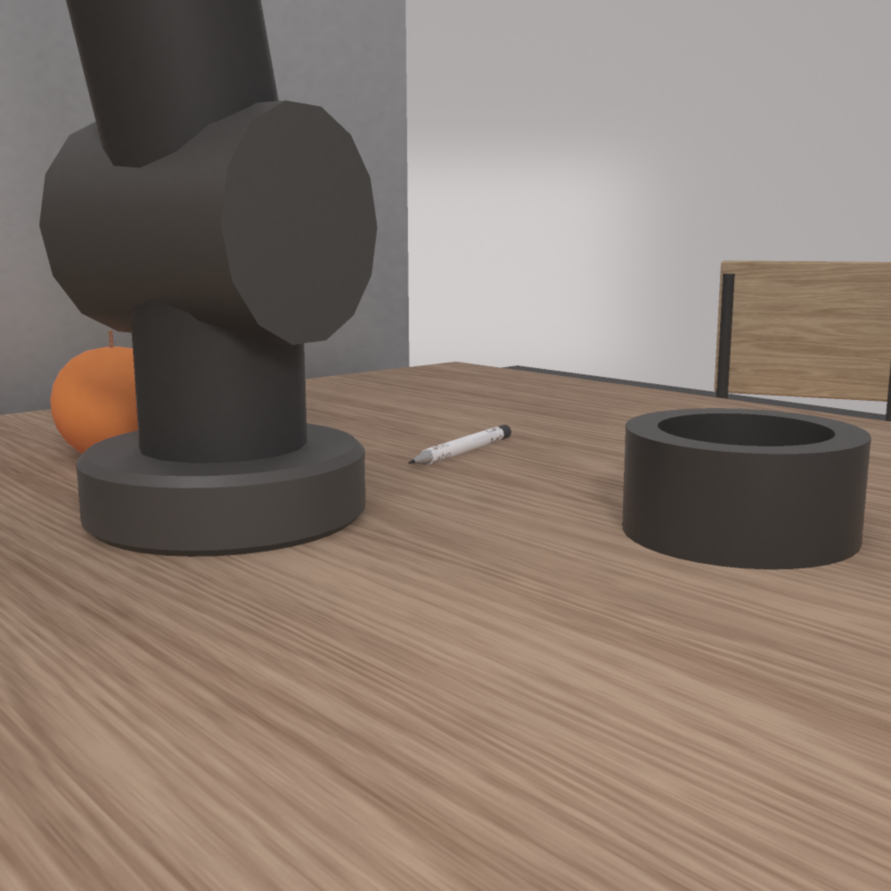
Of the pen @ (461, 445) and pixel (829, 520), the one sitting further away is the pen @ (461, 445).
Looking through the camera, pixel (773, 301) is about 234.8 centimeters away.
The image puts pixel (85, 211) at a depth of 42.8 centimeters.
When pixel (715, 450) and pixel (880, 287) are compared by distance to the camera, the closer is pixel (715, 450).
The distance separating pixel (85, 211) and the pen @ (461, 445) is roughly 26.5 centimeters.
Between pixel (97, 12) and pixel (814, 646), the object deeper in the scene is pixel (97, 12).
